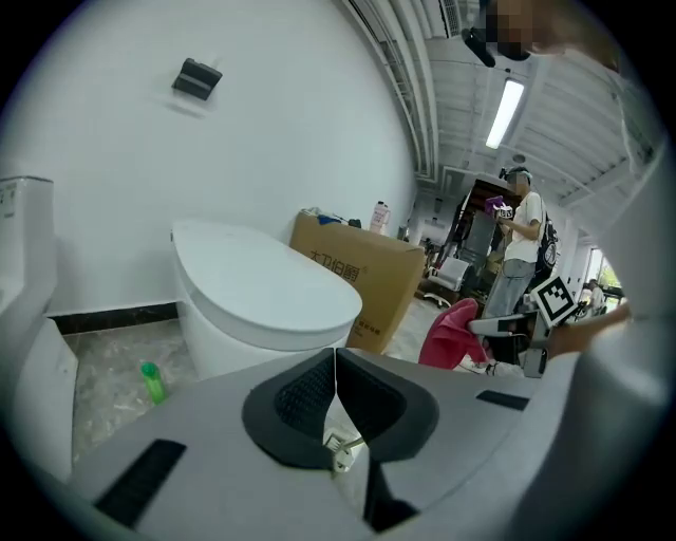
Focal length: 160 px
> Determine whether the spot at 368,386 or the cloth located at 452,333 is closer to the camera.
The spot at 368,386
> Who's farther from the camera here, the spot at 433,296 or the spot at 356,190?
The spot at 433,296
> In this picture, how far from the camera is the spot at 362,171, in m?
1.349 m
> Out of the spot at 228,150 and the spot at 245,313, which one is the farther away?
The spot at 228,150
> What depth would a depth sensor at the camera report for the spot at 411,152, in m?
2.223 m
